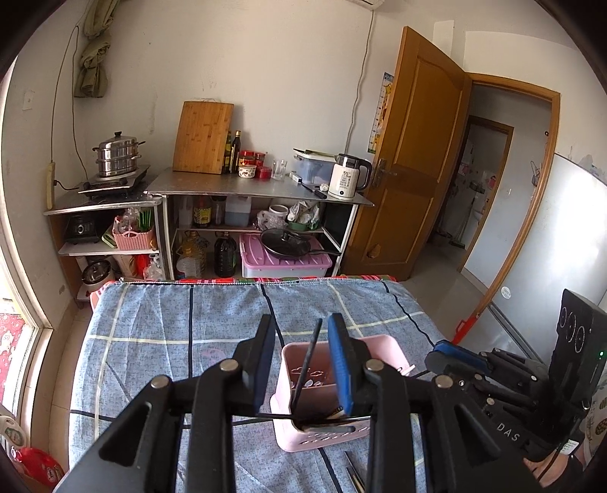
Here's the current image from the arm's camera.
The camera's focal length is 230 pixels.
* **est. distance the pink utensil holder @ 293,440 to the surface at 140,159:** 156.2 cm
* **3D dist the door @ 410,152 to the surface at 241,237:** 123.8 cm
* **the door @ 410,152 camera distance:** 128.1 cm
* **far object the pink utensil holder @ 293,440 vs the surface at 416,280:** the surface at 416,280
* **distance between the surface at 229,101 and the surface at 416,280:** 219.0 cm
